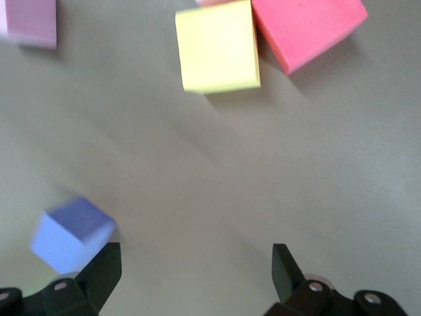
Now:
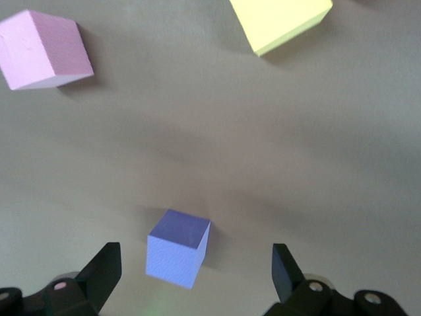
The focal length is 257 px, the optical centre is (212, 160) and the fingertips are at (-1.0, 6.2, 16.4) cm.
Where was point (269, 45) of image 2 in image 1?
[203, 89]
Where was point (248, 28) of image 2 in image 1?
[183, 68]
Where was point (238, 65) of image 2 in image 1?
[182, 93]
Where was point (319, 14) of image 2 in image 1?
[243, 82]
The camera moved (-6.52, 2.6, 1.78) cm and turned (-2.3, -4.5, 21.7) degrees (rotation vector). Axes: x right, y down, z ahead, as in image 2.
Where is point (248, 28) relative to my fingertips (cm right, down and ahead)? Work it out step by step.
Match in image 1: (183, 68)
Lens distortion: small
With the camera's turn undone = (183, 68) rotated by (2.3, 4.5, -21.7) degrees = (169, 71)
Parallax in x = 169 - 248 = -79 px
Pixels from centre = 169 - 212 = -43 px
Depth = (focal length × move right - pixels from centre × move ahead) / parallax = (257 × (-6.52) - (-43) × 1.78) / (-79) = (-1675.64 - (-76.54)) / (-79) = -1599.1 / (-79) = 20.2 cm
Right of the camera = (x - centre x) × depth / focal length = (248 - 212) × 20.2 / 257 = 2.8 cm
Down from the camera = (y - centre y) × depth / focal length = (28 - 160) × 20.2 / 257 = -10.4 cm
From the fingertips = (right, down, depth) - fingertips = (2.8, -10.4, 20.2) - (-1.0, 6.2, 16.4) = (3.8, -16.6, 3.8) cm
Would closing now pinch that exact spot? no
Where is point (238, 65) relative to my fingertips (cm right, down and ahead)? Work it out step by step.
Match in image 1: (182, 93)
Lens distortion: small
With the camera's turn undone = (182, 93) rotated by (2.3, 4.5, -21.7) degrees = (177, 95)
Parallax in x = 177 - 238 = -61 px
Pixels from centre = 177 - 212 = -35 px
Depth = (focal length × move right - pixels from centre × move ahead) / parallax = (257 × (-6.52) - (-35) × 1.78) / (-61) = (-1675.64 - (-62.3)) / (-61) = -1613.34 / (-61) = 26.4 cm
Right of the camera = (x - centre x) × depth / focal length = (238 - 212) × 26.4 / 257 = 2.7 cm
Down from the camera = (y - centre y) × depth / focal length = (65 - 160) × 26.4 / 257 = -9.8 cm
From the fingertips = (right, down, depth) - fingertips = (2.7, -9.8, 26.4) - (-1.0, 6.2, 16.4) = (3.7, -16.0, 10.0) cm
Would closing now pinch that exact spot? no
